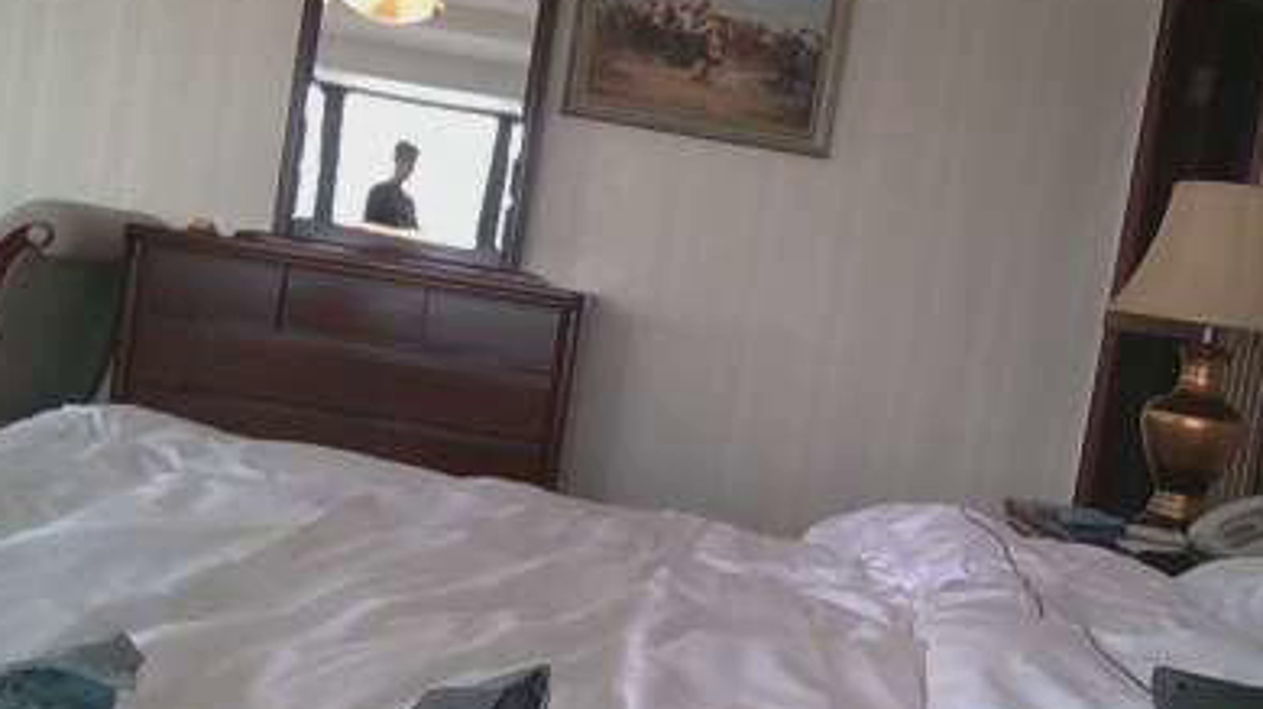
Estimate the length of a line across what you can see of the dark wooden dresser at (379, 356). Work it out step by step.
True span ≈ 112.8 cm
Edge pixels: (124, 315), (569, 387)
Apparent span = sqrt((569 - 124)^2 + (387 - 315)^2) = 451 px
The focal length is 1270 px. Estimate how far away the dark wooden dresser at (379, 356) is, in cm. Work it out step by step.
Distance = focal length * true span / apparent span = 1270 * 112.8 / 451 = 317.6 cm
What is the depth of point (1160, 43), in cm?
376.7
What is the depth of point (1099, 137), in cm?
387.5
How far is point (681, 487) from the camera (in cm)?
383.5
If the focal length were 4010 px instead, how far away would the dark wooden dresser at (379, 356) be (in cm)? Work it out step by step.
Distance = focal length * true span / apparent span = 4010 * 112.8 / 451 = 1002.9 cm
